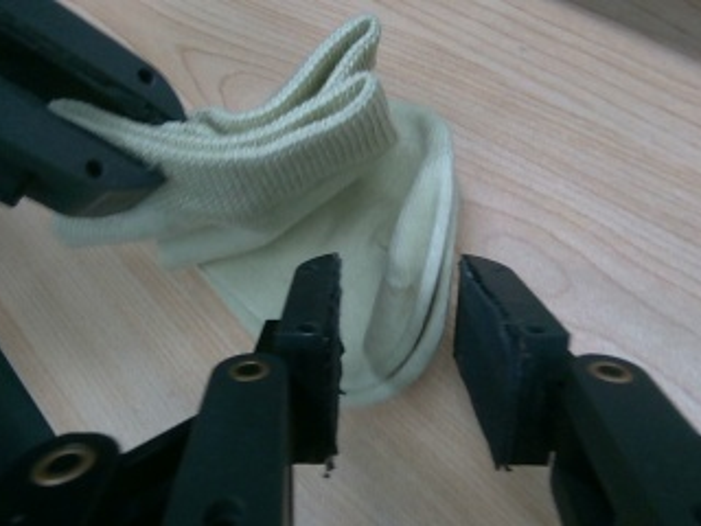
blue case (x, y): not in frame
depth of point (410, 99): 156 mm
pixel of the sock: (419, 272)
